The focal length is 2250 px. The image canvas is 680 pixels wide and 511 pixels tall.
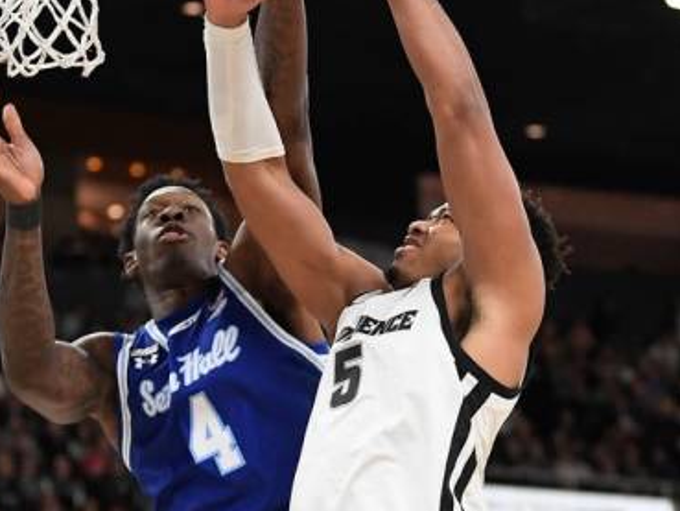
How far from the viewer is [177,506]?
5.40m

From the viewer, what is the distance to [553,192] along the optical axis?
103ft

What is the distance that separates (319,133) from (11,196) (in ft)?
73.5

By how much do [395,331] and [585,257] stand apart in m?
28.1

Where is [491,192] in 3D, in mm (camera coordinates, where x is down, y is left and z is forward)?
(-129, -310, 4658)

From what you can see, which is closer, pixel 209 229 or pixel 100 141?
pixel 209 229

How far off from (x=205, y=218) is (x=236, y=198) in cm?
69

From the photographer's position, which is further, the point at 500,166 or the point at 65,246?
the point at 65,246

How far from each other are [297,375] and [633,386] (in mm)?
21417

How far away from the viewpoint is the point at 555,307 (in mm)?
29982

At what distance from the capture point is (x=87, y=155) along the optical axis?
95.2ft

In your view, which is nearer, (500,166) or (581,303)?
(500,166)

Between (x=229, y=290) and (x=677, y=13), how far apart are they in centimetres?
1495

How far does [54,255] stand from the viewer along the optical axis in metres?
26.3

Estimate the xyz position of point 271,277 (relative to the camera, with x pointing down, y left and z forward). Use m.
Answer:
(0.05, 0.17, 5.48)

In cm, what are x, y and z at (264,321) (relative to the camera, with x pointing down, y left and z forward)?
(16, 18, 540)

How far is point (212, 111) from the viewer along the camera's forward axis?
16.3 feet

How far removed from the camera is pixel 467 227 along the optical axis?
468 centimetres

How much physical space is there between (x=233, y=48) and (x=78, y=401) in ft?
4.15

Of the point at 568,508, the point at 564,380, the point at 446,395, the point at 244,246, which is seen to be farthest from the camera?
the point at 564,380

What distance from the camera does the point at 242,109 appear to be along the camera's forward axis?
497cm

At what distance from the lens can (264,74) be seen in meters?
5.51

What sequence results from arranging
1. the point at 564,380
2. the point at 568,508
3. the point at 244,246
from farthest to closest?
the point at 564,380
the point at 568,508
the point at 244,246
